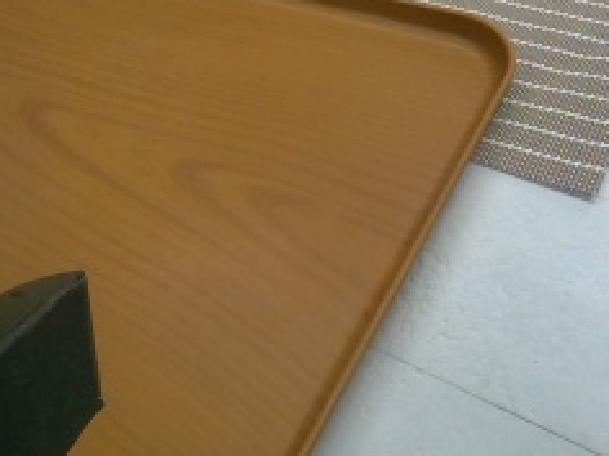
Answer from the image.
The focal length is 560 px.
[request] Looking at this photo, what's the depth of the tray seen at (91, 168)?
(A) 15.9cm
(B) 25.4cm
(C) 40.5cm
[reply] B
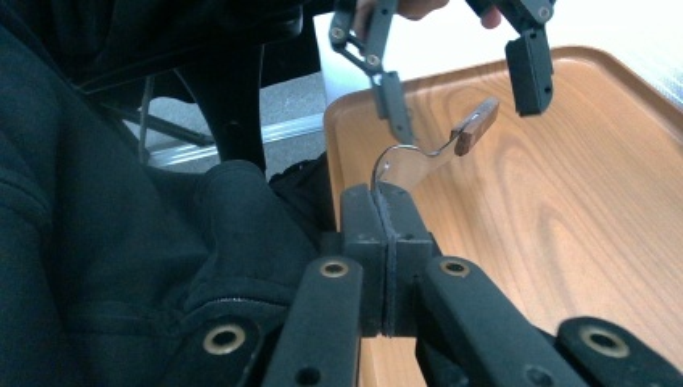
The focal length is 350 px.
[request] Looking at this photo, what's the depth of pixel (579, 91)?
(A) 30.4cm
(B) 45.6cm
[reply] A
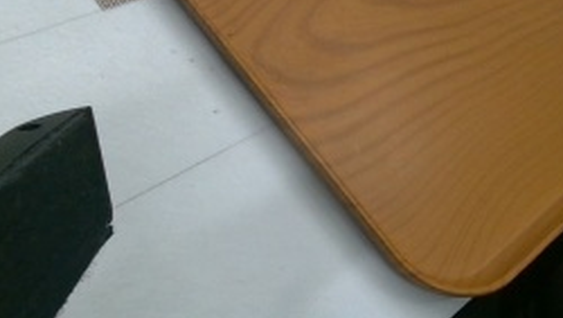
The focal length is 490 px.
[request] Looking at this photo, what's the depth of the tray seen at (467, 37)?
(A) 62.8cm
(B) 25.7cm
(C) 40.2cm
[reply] B
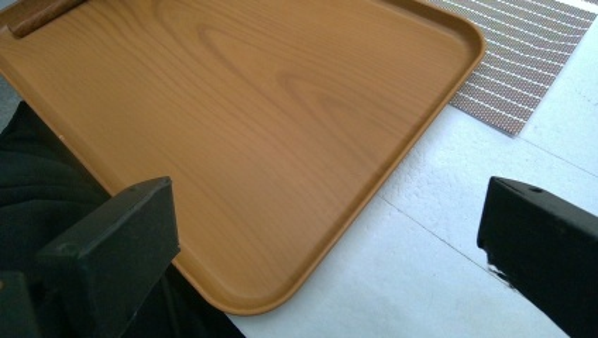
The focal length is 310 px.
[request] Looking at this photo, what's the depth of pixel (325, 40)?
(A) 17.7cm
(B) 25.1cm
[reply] B
